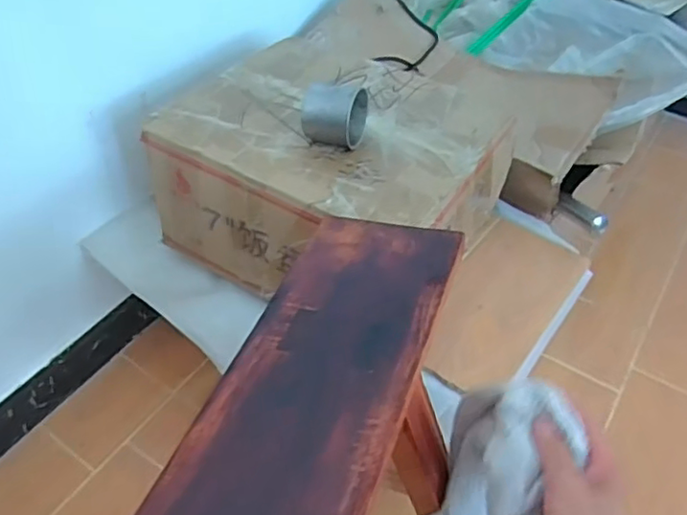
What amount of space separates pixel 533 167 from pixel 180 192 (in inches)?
19.23

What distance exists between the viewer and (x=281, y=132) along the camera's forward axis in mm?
729

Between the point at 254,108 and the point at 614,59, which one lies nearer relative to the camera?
the point at 254,108

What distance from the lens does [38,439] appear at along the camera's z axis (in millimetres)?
900

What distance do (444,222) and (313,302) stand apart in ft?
0.725

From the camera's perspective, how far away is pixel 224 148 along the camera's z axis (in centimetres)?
69.0

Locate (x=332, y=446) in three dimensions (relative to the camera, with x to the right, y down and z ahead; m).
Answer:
(-0.008, 0.127, 0.412)

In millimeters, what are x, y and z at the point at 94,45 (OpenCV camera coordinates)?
(-376, -320, 908)

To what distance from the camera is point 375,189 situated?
2.157ft

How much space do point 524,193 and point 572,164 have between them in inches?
3.61

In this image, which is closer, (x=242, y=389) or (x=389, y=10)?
(x=242, y=389)

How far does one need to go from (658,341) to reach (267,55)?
815 millimetres

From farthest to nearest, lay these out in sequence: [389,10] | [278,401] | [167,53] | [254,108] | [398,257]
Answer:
[389,10], [167,53], [254,108], [398,257], [278,401]

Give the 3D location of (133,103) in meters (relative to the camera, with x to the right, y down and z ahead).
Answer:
(-0.290, -0.212, 0.834)

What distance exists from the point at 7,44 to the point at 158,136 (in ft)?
1.054

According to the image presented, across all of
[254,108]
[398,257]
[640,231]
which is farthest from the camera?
[640,231]

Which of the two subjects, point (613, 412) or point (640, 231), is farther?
point (640, 231)

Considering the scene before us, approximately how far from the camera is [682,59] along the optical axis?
3.220 ft

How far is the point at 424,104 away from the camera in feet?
2.613

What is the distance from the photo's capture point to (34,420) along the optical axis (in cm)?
91.3

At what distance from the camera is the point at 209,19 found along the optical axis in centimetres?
100.4

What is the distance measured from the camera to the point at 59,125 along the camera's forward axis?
0.895 metres

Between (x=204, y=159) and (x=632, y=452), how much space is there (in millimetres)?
761
